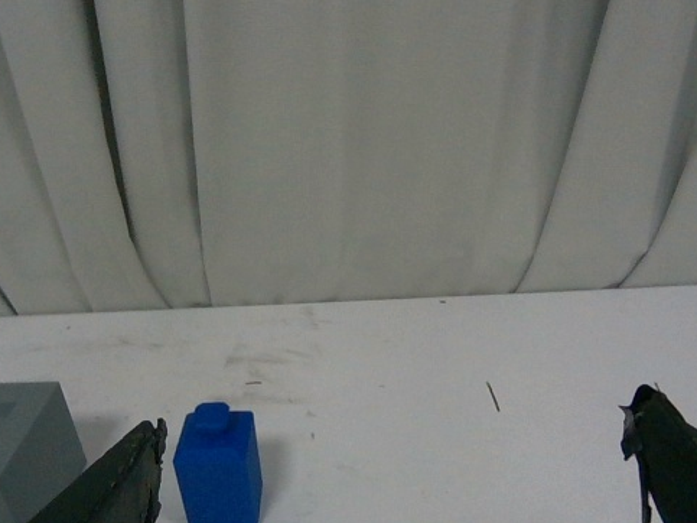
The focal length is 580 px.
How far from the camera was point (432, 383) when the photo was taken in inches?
20.06

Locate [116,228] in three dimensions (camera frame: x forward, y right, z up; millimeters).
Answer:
(536, -219, 31)

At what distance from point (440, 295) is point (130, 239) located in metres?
0.327

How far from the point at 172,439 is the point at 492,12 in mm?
424

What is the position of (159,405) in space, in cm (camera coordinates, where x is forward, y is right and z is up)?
(48.4, -16.4, -12.4)

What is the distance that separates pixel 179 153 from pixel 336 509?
32.2 centimetres

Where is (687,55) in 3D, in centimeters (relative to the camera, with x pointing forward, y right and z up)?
(50.5, 28.6, 17.3)

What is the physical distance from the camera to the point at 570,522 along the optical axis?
379 millimetres

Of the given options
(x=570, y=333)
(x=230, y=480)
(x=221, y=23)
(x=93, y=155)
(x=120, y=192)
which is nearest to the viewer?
(x=230, y=480)

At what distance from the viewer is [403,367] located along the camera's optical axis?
53.1 centimetres

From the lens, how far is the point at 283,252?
57.7cm

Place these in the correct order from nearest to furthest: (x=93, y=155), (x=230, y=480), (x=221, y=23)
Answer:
(x=230, y=480)
(x=221, y=23)
(x=93, y=155)

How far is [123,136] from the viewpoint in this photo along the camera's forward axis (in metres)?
0.486

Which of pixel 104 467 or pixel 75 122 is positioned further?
pixel 75 122

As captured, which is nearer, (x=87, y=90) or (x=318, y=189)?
(x=87, y=90)

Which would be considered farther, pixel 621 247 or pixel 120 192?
pixel 621 247

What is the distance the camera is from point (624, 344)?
1.843ft

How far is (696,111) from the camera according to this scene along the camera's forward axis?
53.7 centimetres

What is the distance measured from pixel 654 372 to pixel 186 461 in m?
0.421

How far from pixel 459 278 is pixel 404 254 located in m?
0.070

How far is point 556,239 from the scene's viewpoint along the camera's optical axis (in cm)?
59.1

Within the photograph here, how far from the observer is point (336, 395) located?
1.625 ft

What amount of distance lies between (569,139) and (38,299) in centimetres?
55.6
